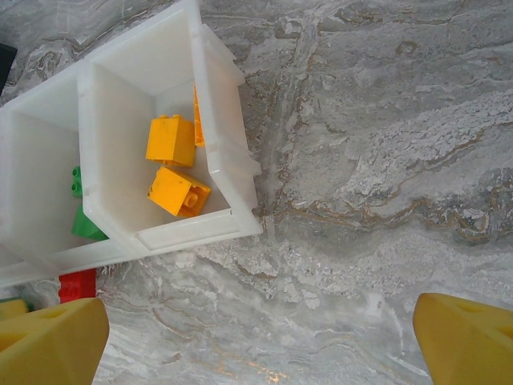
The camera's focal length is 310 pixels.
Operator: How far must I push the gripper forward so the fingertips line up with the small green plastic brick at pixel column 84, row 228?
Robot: That'd be 20.2 cm.
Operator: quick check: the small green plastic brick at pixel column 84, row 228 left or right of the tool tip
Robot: Left.
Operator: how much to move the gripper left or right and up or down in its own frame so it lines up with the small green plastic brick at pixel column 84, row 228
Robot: Shift 17.6 cm to the left and 9.6 cm down.
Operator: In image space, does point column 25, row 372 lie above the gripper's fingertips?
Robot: No.
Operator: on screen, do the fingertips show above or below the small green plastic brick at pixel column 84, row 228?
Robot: The fingertips appear below the small green plastic brick at pixel column 84, row 228 in the picture.
